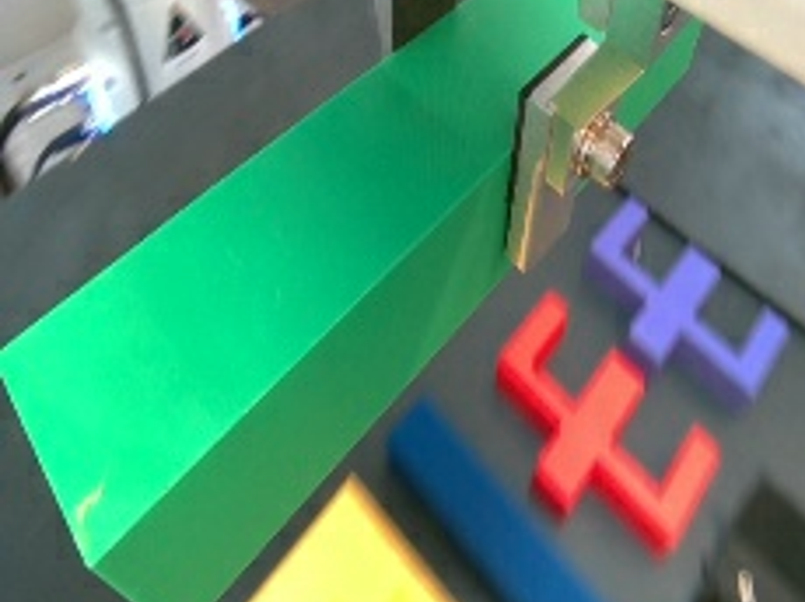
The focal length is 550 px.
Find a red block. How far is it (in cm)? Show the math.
Pixel: (582, 449)
Edge pixels: (544, 494), (643, 385)
Size in pixels = √((643 − 544)² + (494 − 385)²) = 147 px
True size ≈ 10.2 cm
Depth = focal length × true size / size in pixels = 550 × 10.2 / 147 = 38.2 cm
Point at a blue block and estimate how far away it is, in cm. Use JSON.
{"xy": [523, 568], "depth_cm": 34.9}
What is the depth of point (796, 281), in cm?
48.0
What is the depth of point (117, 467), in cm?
9.5
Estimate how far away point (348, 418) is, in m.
0.131
